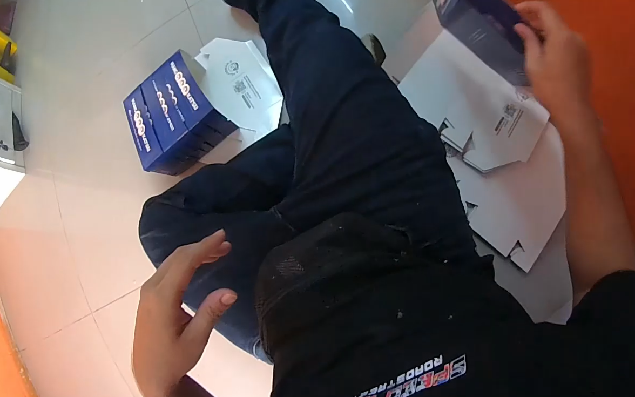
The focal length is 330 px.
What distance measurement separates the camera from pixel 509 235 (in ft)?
1.823

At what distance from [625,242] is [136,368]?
1.654ft

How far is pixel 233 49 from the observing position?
0.686 meters

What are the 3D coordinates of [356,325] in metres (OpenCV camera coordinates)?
(0.036, 0.125, 0.305)

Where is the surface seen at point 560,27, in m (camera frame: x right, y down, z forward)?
(0.240, -0.166, 0.229)

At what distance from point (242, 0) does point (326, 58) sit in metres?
0.330

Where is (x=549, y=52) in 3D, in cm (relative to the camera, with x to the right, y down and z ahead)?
(23.5, -14.5, 25.1)

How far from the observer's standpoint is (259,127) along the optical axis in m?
0.664

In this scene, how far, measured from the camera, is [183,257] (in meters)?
0.270

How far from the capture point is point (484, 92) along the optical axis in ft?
1.917

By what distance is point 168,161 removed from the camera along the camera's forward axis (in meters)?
0.585

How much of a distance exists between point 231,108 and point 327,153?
1.113 ft

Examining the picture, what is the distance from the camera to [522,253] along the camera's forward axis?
545 millimetres

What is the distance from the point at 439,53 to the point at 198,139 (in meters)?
0.517

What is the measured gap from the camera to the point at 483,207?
56.9cm

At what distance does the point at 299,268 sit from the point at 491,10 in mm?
383

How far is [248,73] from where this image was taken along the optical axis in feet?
2.237
